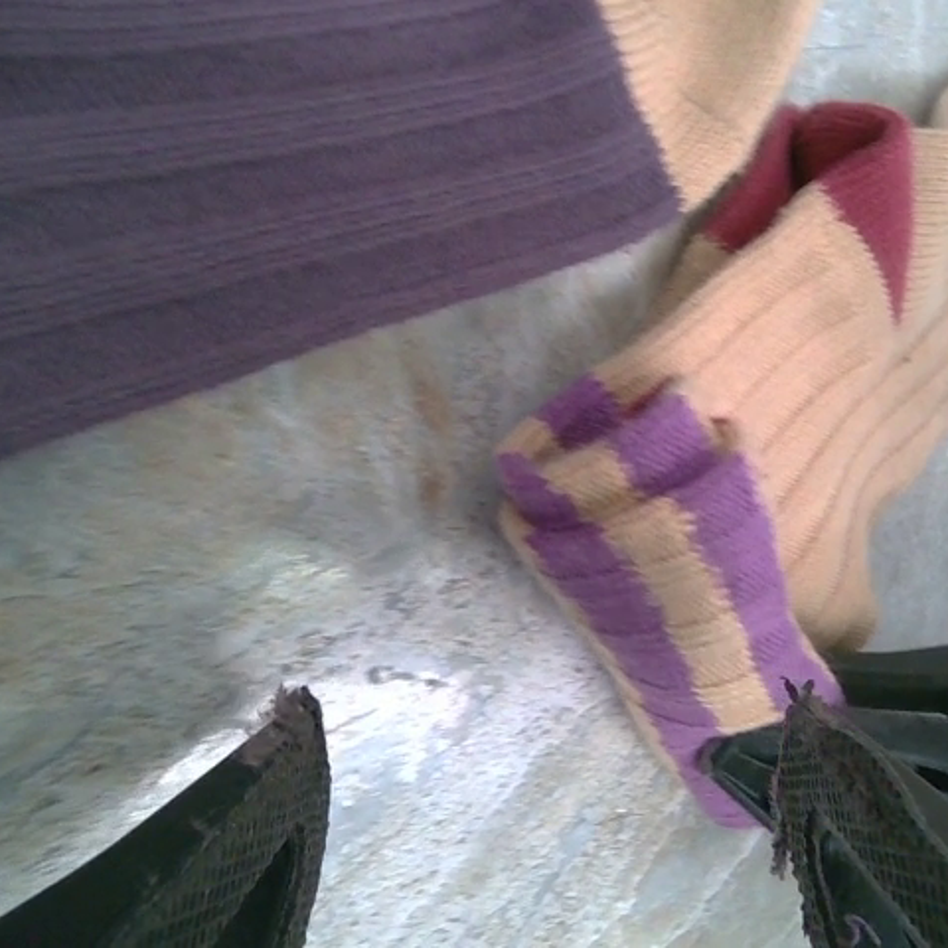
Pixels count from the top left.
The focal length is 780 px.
Question: For a person facing the camera, which one is on their left, the purple ribbed fabric sock at pixel (212, 200) or the beige ribbed fabric sock at pixel (905, 336)?
Answer: the beige ribbed fabric sock

Question: Would a hand coming straight in from the left edge of the frame pass the beige ribbed fabric sock at pixel (905, 336)'s horizontal position before reaching the purple ribbed fabric sock at pixel (212, 200)'s?
Answer: no

Question: Does the beige ribbed fabric sock at pixel (905, 336) fall short of being as far from the camera as the purple ribbed fabric sock at pixel (212, 200)?
Answer: no

Question: If the rule is 'grab the beige ribbed fabric sock at pixel (905, 336) unless it is farther from the camera than the purple ribbed fabric sock at pixel (212, 200)', should the beige ribbed fabric sock at pixel (905, 336) be grabbed?
Answer: no

